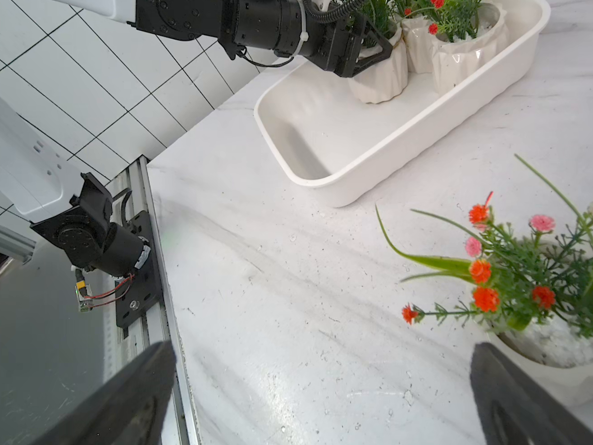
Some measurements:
Does the small pot near column 457, row 57 appear somewhere other than left of the photo's centre?
=> yes
Where would you grab the potted gypsophila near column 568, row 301, its right or left side, to pull it out toward the nearest side edge of the image?
=> right
If only the gripper can be moved, which way, right or left, should it go in the camera image to line up with the potted gypsophila?
=> right
